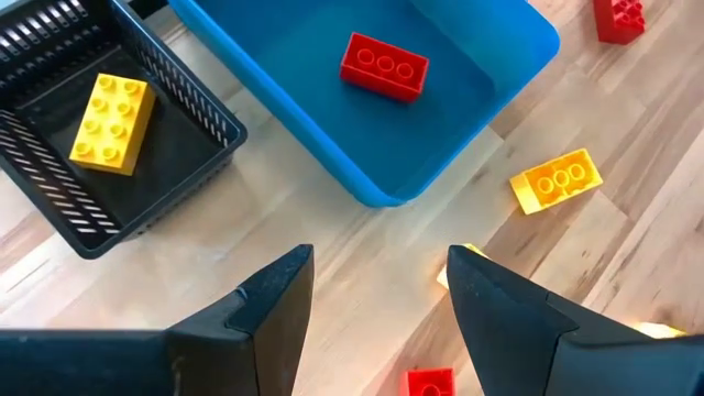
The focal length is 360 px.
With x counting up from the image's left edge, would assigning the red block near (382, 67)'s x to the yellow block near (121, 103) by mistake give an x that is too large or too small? too large
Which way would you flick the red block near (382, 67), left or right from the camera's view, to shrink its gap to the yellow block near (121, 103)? left
